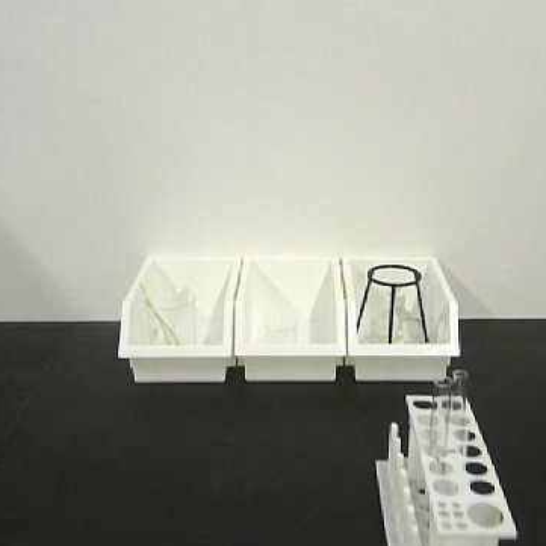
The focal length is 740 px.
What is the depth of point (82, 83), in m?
1.105
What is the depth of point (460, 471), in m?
0.723
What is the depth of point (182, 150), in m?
1.139
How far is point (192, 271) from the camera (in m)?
1.203
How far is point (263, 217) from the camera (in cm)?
118.7
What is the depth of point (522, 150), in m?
1.147
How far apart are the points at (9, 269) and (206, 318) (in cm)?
33.4
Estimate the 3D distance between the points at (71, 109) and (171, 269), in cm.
28.3
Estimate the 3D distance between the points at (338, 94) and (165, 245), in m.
0.359
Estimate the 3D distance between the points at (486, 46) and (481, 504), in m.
0.711
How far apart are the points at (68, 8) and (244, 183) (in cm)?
34.8
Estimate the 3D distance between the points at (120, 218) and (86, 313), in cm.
17.8
